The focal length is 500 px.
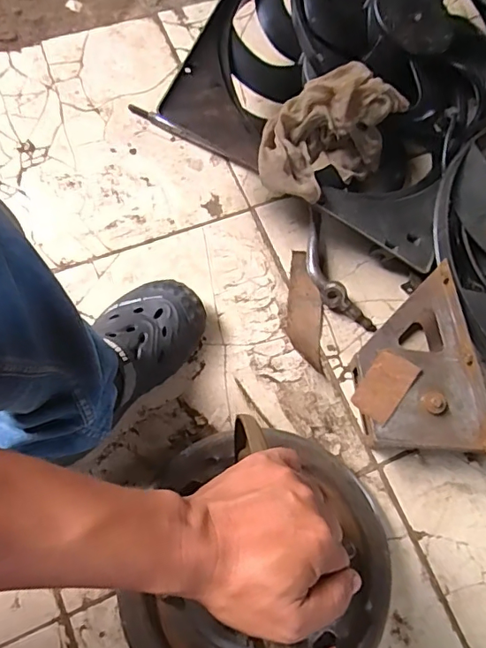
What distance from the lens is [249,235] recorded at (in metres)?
0.72

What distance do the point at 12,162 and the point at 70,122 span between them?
10.4 centimetres

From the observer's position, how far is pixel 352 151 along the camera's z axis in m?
0.69

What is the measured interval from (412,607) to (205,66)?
0.70 metres

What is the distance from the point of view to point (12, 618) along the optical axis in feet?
1.78

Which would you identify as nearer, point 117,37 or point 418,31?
point 418,31

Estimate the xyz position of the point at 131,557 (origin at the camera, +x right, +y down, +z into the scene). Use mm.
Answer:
(-55, 115, 246)

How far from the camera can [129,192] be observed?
722mm

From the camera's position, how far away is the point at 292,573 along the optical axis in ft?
0.87

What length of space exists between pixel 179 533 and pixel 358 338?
466 mm

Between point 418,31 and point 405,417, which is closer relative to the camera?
point 405,417

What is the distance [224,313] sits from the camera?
2.231 feet

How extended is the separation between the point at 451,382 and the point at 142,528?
45.9 centimetres

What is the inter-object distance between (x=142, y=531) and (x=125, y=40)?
30.58 inches

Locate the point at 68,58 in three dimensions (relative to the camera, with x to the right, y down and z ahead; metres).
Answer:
(-0.268, -0.408, 0.769)

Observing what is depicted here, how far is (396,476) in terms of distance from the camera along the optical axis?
2.074 feet

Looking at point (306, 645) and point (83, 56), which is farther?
point (83, 56)

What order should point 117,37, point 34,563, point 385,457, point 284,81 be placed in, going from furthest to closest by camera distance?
point 117,37 > point 284,81 > point 385,457 > point 34,563

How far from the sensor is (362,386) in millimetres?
610

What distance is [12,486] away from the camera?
0.775 ft

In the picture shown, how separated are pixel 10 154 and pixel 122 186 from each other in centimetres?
16.7

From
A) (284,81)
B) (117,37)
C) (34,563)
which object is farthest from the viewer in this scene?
(117,37)

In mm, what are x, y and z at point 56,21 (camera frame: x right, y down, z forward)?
(-288, -469, 777)
